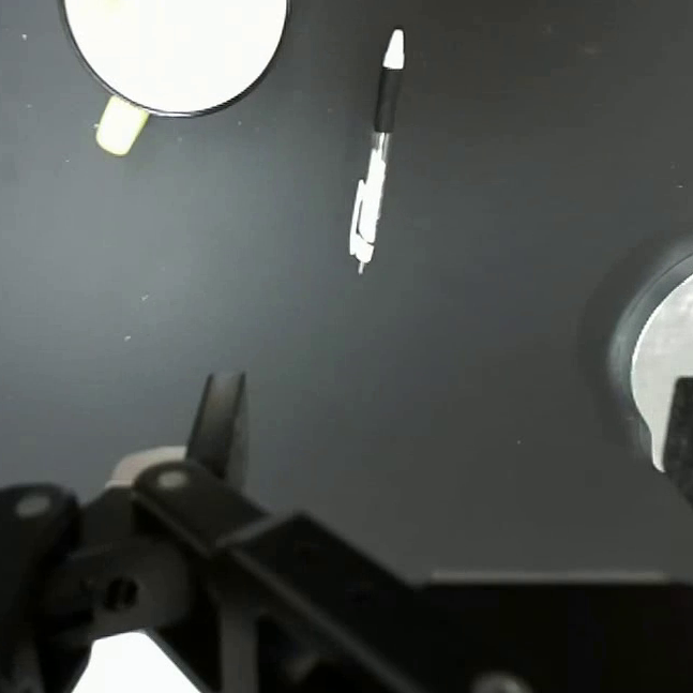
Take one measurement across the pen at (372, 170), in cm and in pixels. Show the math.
Real span ≈ 13.3 cm
Endpoints: (358, 260), (396, 29)
Span in the image = √((396 - 358)² + (260 - 29)²) = 234 px
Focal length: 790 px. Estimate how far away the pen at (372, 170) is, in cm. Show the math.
Depth = focal length × real span / span in the image = 790 × 13.3 / 234 = 44.9 cm
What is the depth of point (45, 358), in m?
0.49
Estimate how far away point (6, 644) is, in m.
0.08
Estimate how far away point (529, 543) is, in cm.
59.4
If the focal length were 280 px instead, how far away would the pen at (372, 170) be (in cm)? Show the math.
Depth = focal length × real span / span in the image = 280 × 13.3 / 234 = 15.9 cm
